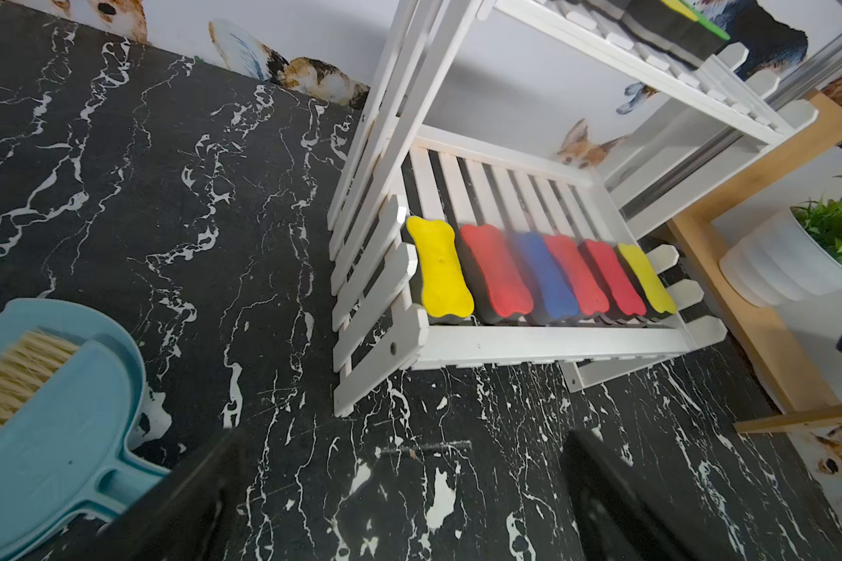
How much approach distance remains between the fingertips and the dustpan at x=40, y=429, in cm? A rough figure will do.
~7 cm
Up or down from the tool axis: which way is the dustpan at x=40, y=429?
down
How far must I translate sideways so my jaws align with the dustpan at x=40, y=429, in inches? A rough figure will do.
9 in left
